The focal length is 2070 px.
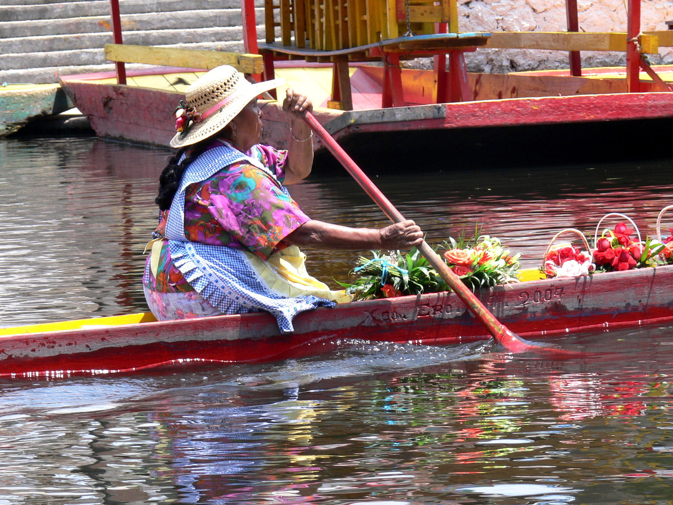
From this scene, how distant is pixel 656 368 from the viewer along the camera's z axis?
298 inches

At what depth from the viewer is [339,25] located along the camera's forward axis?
18.6m

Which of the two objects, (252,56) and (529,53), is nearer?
(252,56)

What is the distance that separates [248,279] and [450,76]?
11041mm

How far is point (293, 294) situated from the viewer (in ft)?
27.1

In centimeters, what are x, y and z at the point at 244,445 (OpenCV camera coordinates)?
(-28, 58, 626)

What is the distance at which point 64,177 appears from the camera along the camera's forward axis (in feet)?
65.2

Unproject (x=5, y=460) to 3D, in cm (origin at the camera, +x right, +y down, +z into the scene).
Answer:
(-98, 62, 616)

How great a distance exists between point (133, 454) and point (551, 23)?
69.7 feet

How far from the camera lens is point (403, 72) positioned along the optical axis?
2594cm

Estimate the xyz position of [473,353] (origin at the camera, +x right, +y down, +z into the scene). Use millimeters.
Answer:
(552, 407, 8375)

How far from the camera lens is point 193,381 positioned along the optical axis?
782 centimetres

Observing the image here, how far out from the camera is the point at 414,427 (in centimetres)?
648

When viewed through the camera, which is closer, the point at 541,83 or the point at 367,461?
the point at 367,461

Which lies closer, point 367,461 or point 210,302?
point 367,461

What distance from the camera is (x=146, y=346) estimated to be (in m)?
7.98

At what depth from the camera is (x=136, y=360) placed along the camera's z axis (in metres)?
8.00

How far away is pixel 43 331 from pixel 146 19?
21.5 m

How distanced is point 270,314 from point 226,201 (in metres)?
0.63

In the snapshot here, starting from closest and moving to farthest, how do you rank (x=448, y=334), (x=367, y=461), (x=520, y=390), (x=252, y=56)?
1. (x=367, y=461)
2. (x=520, y=390)
3. (x=448, y=334)
4. (x=252, y=56)

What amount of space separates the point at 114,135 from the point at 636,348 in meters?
18.2

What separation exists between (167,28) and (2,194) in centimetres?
1191

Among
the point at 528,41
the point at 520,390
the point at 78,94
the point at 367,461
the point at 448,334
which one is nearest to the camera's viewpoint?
the point at 367,461
